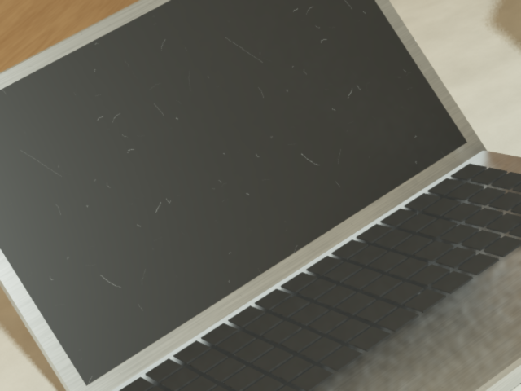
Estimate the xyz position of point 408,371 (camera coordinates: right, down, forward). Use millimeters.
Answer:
(71, 84, 670)

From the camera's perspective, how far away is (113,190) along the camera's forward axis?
2.600 feet

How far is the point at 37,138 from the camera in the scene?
0.786 m

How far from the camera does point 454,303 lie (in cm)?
71.3

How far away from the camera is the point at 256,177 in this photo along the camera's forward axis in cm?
82.1

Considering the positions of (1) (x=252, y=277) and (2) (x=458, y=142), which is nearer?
(1) (x=252, y=277)

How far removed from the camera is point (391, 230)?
2.681ft

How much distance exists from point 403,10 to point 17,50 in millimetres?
347

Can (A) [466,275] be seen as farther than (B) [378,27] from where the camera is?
No

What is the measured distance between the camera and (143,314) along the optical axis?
2.558 ft

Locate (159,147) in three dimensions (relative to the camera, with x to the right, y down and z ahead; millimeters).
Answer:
(-58, -28, 807)

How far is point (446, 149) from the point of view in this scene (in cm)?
86.5

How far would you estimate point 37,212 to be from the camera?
77.6 cm

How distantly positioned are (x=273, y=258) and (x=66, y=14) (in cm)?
60.3

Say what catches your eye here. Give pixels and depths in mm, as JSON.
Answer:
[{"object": "laptop", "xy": [256, 206], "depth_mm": 816}]

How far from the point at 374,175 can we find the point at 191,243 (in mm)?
124

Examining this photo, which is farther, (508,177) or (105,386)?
(508,177)

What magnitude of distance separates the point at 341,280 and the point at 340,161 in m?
0.091
